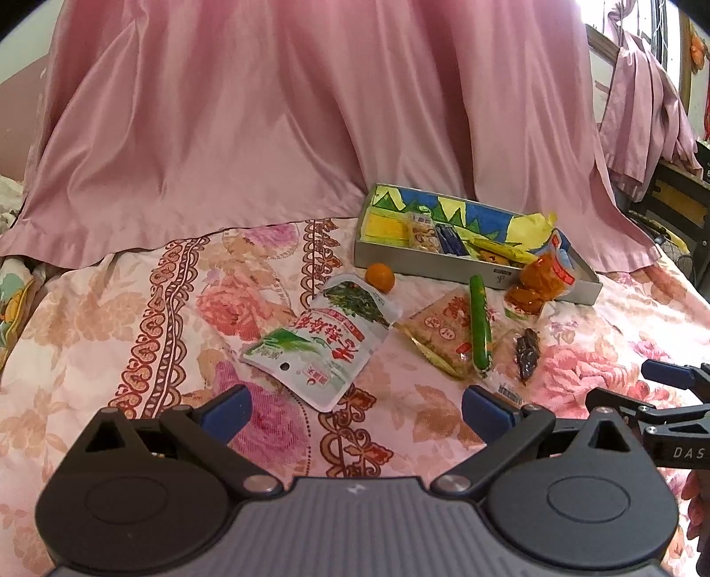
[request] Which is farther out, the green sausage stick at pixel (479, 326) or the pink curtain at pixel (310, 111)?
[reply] the pink curtain
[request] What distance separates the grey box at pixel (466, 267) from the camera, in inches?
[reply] It's roughly 15.0 inches from the lens.
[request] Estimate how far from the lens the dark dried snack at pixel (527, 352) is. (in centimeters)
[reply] Somewhere near 30.6 centimeters.
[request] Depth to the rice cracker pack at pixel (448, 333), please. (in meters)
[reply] 0.297 meters or so.
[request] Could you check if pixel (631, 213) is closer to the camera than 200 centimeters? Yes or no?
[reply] Yes
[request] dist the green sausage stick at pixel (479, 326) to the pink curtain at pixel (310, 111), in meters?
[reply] I'd say 0.467 meters.
